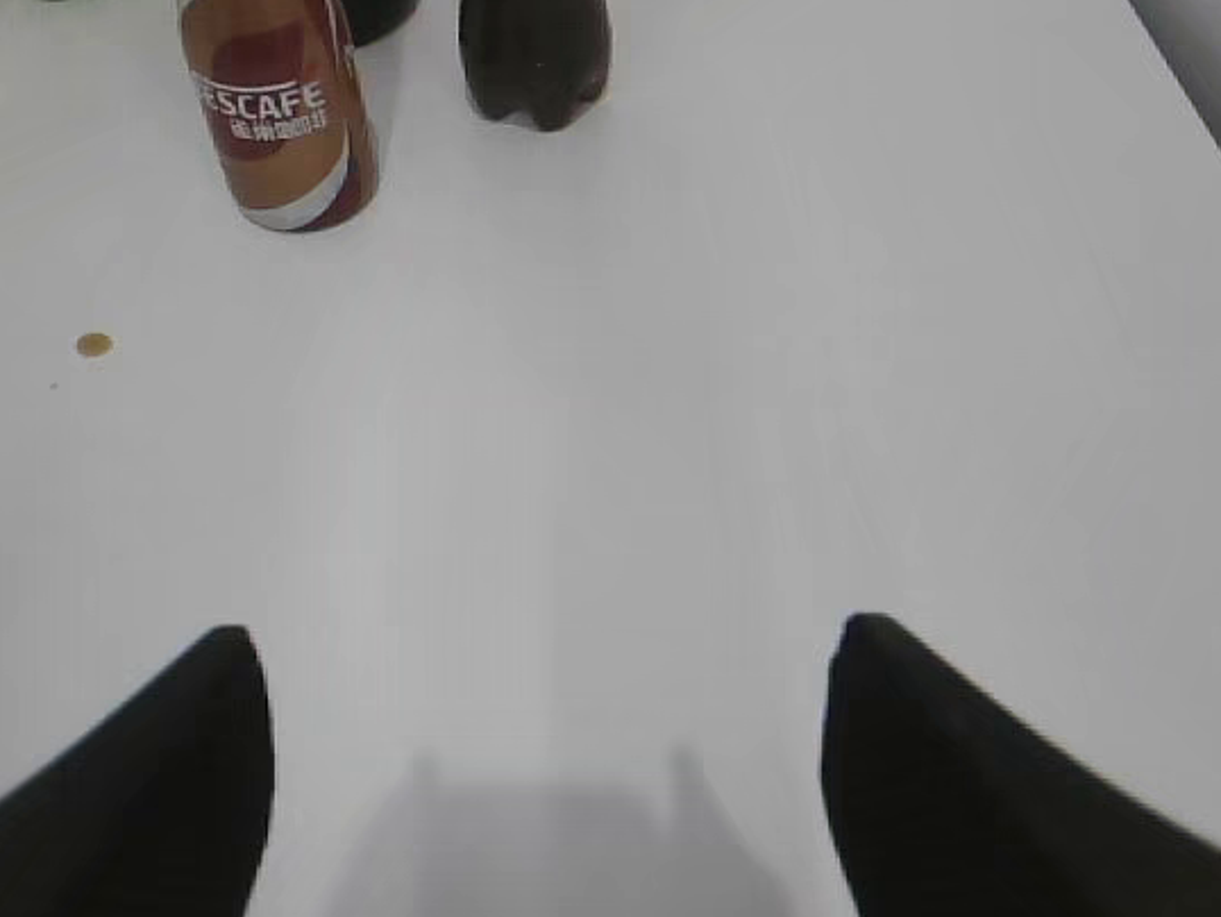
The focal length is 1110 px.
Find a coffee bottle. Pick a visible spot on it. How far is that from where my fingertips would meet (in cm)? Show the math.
Where the fingertips would meet: at (552, 709), depth: about 12.1 cm
Coffee bottle: at (268, 39), depth: about 33.4 cm
Ahead = object depth - fingertip depth = 33.4 - 12.1 = 21.3 cm
Right of the fingertips: about -8.7 cm
Down from the fingertips: about -15.5 cm
Distance = sqrt(ahead^2 + right^2 + down^2) = sqrt(21.3^2 + (-8.7)^2 + (-15.5)^2) = 27.7 cm
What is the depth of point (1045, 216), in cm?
38.3
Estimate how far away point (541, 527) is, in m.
0.313
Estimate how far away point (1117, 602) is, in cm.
29.1
